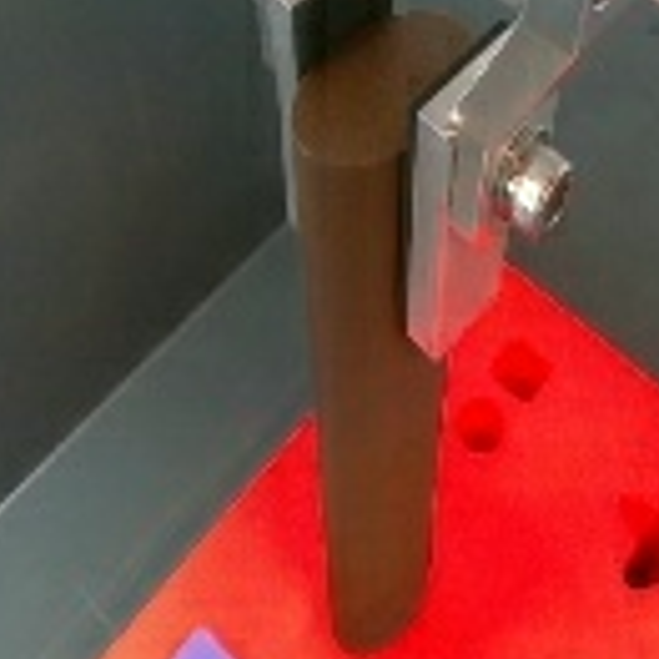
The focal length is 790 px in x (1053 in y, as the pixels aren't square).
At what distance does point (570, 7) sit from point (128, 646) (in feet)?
0.64

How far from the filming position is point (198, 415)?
34.1 centimetres

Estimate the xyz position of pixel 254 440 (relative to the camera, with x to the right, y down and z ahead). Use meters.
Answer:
(-0.032, 0.036, 0.334)

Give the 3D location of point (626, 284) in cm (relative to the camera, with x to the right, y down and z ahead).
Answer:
(12.2, -1.4, 32.0)

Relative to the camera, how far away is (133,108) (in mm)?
321

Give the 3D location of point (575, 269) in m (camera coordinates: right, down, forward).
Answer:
(0.105, -0.019, 0.331)

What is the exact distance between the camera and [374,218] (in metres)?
0.12

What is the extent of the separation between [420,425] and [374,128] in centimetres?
5.9

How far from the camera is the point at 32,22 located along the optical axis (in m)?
0.28

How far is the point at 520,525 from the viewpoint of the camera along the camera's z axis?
0.26 m

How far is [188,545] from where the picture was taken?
12.20 inches

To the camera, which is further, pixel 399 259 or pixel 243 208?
pixel 243 208

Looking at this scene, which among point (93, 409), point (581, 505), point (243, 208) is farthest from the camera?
point (243, 208)

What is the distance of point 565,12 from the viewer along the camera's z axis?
103 mm

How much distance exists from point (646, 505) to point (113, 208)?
222 millimetres

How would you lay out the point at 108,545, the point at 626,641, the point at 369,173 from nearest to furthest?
1. the point at 369,173
2. the point at 626,641
3. the point at 108,545

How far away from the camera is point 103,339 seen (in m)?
0.34

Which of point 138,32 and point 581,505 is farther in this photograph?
point 138,32

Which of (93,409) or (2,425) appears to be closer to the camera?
(2,425)

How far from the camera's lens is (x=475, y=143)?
4.16 inches

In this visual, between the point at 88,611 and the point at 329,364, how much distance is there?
19.2cm

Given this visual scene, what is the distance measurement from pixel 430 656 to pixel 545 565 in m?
0.04

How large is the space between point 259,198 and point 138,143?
7.2cm
